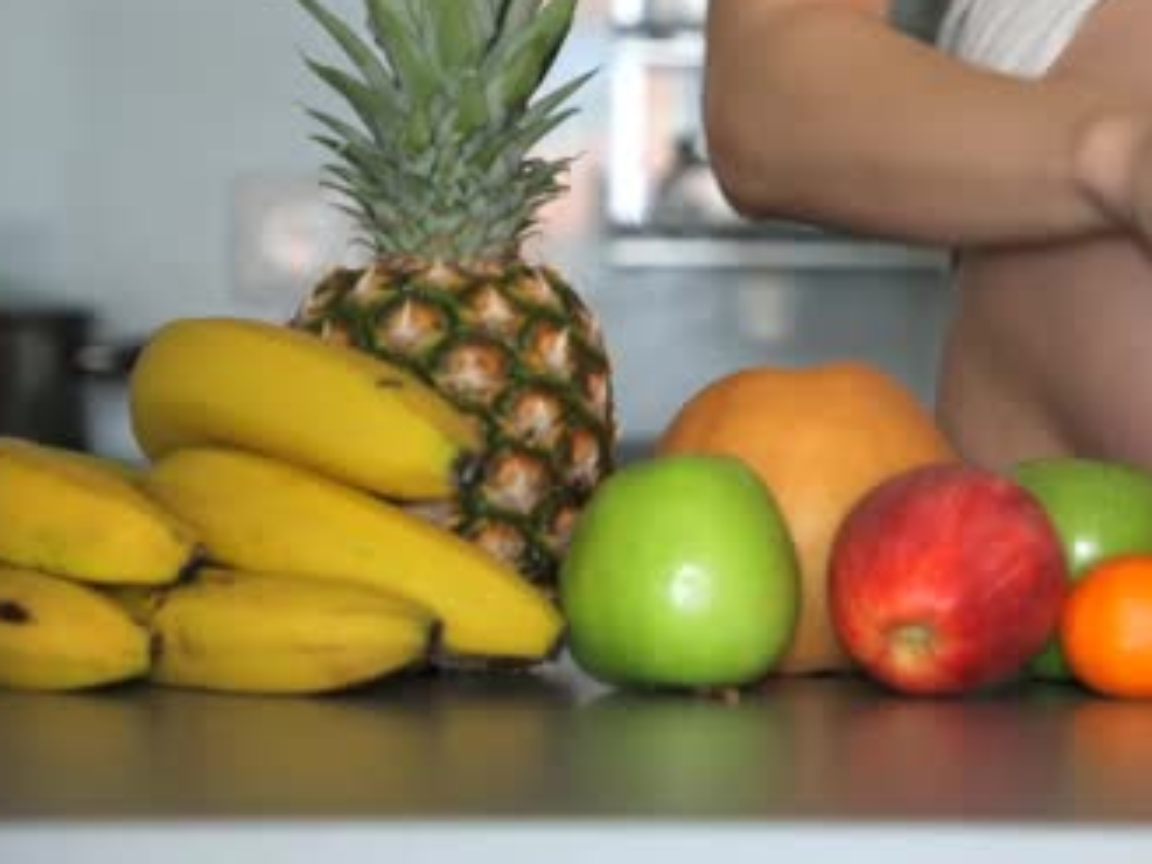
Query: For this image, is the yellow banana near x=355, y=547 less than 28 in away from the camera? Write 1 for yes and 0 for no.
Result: 0
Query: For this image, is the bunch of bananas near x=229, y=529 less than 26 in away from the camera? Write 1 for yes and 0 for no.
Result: 0
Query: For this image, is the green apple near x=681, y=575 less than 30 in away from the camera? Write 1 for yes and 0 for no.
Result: 0
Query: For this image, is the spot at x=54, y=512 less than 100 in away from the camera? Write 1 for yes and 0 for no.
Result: 1
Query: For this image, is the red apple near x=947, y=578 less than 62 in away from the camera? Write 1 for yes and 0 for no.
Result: 1
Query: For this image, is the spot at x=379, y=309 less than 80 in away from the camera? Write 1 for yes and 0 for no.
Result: 1
